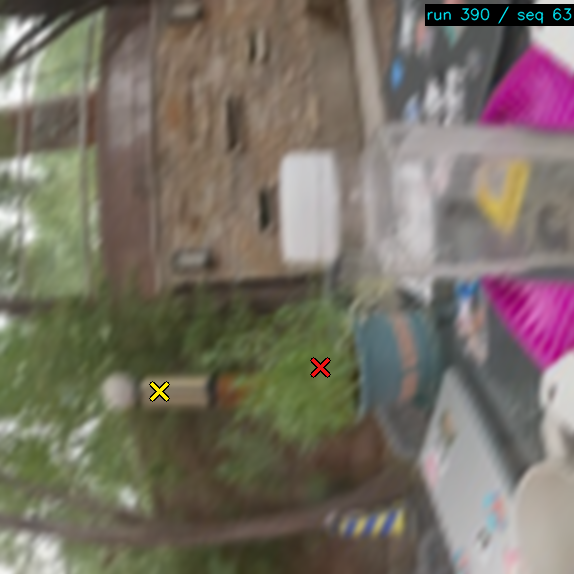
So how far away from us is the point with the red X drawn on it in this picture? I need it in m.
0.52

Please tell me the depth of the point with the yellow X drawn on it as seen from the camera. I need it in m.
2.43

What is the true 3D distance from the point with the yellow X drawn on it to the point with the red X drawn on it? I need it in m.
2.16

